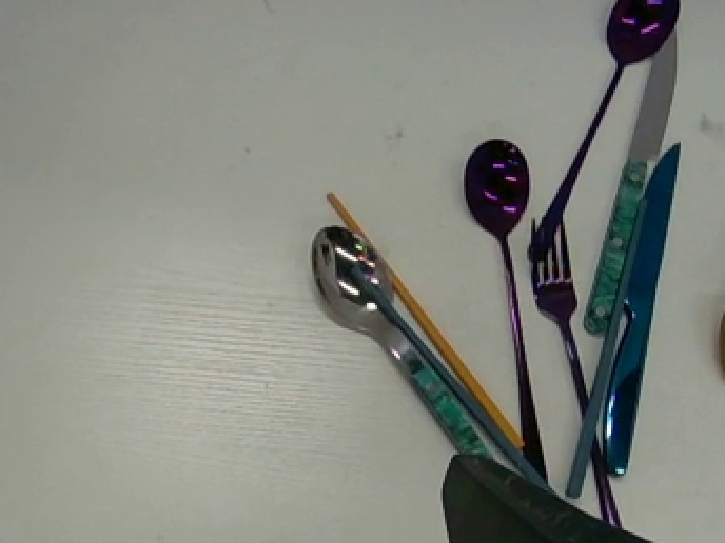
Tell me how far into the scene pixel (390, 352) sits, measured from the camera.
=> 0.472 m
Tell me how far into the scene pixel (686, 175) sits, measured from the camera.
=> 0.540 m
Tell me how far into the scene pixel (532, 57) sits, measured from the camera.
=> 0.567 m
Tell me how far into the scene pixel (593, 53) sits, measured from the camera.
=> 0.572 m
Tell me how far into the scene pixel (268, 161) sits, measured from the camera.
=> 0.519 m
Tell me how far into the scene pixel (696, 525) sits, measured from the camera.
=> 0.452 m
